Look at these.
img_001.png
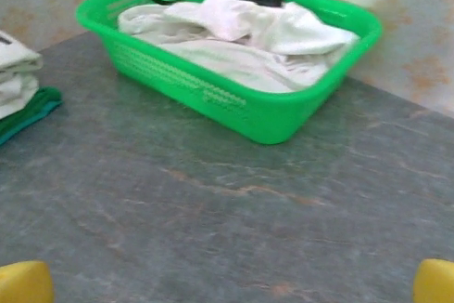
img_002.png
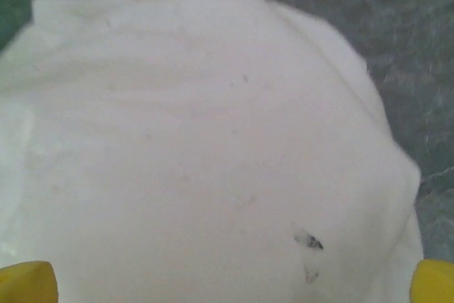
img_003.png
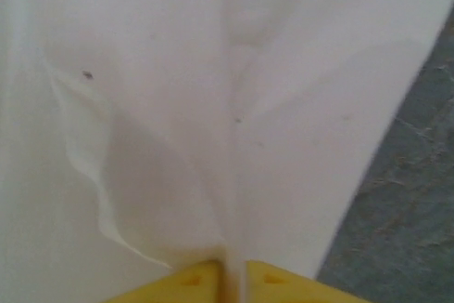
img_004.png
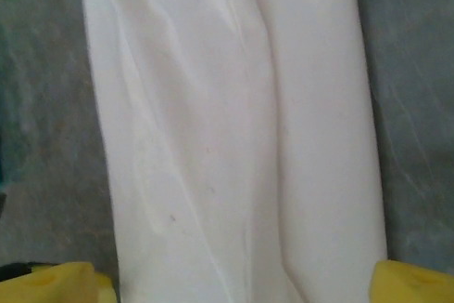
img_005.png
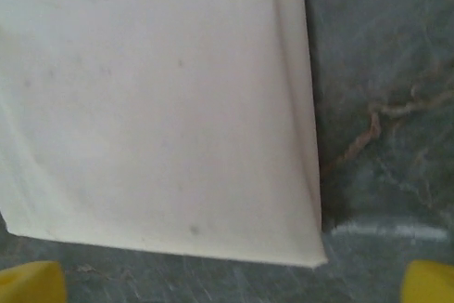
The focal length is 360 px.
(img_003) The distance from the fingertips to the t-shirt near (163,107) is 6.1 centimetres.
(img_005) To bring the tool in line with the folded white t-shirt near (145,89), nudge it left.
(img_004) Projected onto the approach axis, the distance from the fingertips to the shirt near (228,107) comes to 11.5 centimetres.
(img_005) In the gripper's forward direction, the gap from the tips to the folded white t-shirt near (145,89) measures 7.6 centimetres.
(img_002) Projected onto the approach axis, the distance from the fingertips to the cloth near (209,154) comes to 7.2 centimetres.
